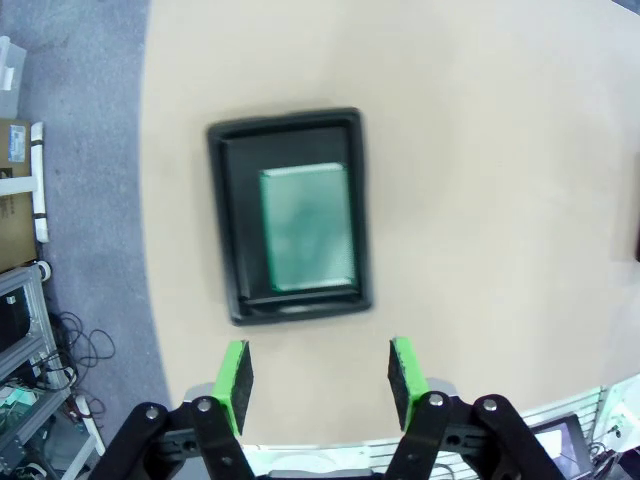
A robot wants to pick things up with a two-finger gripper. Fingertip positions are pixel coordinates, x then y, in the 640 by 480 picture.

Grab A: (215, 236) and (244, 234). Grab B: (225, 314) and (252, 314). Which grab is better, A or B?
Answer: A

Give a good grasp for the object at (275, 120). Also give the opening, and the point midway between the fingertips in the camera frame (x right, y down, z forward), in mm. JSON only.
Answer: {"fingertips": [[340, 213], [374, 210]], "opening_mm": 33, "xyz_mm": [35, -31, 339]}

